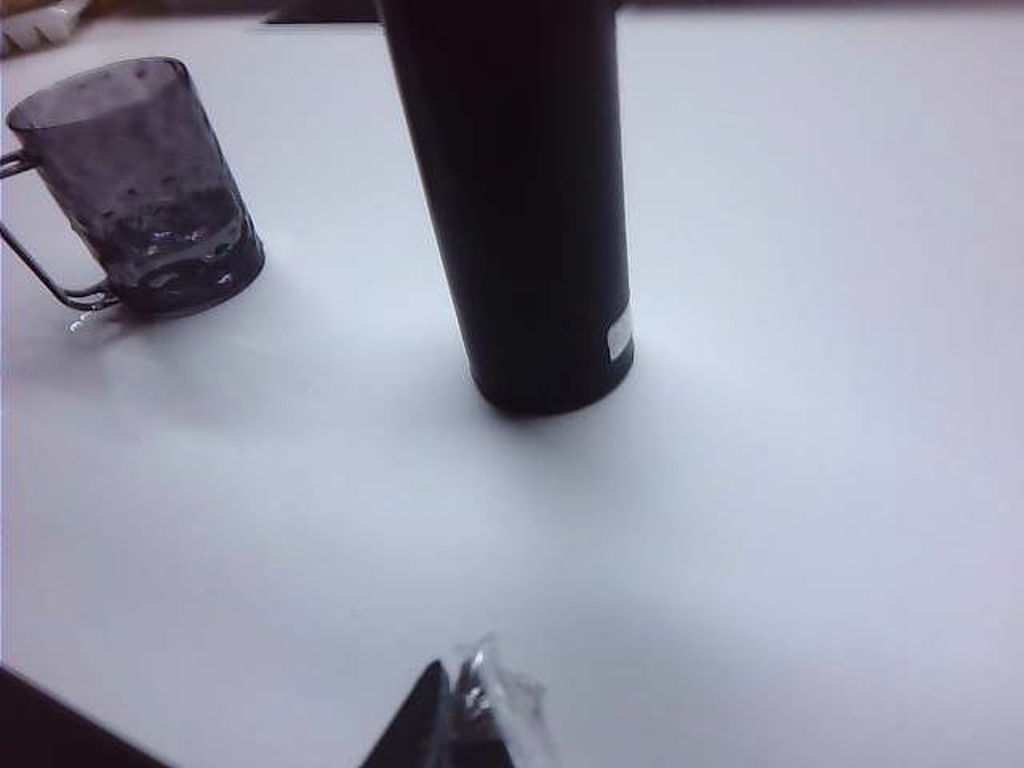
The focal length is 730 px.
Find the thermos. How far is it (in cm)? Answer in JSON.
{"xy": [520, 192], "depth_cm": 20.9}
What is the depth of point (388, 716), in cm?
19.5
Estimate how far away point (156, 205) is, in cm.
32.6
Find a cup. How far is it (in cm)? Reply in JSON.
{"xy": [144, 184], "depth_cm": 31.8}
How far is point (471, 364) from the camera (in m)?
0.282
